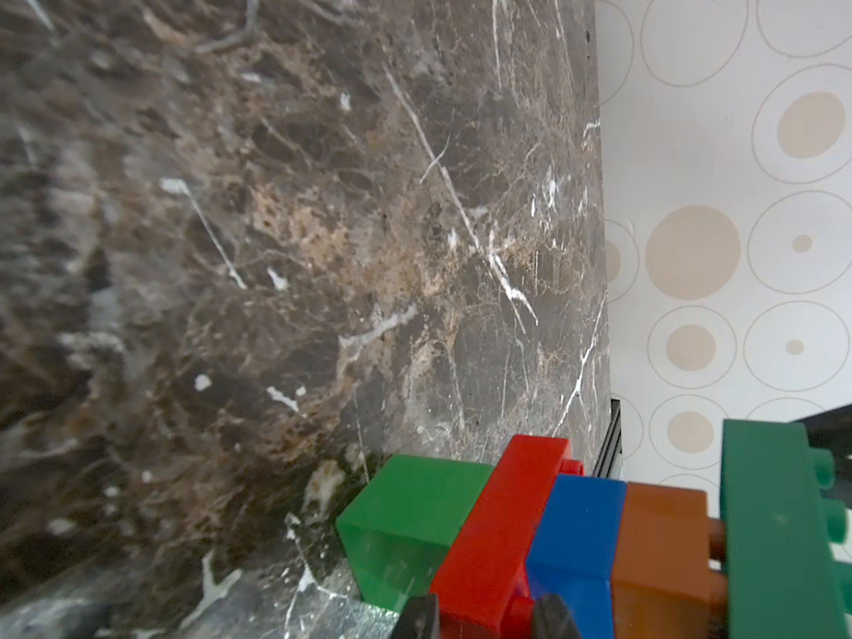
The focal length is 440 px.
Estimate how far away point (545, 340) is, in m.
0.313
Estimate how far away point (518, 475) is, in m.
0.127
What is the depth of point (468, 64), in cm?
20.1
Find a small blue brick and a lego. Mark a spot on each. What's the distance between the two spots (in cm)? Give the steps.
Small blue brick: pixel (576, 536), depth ≈ 10.6 cm
Lego: pixel (401, 522), depth ≈ 12.3 cm
Offset across the image ≈ 4.5 cm
Depth offset = 12.3 - 10.6 = 1.7 cm
Distance = √(offset across the image² + depth offset²) = √(4.5² + 1.7²) = 4.8 cm
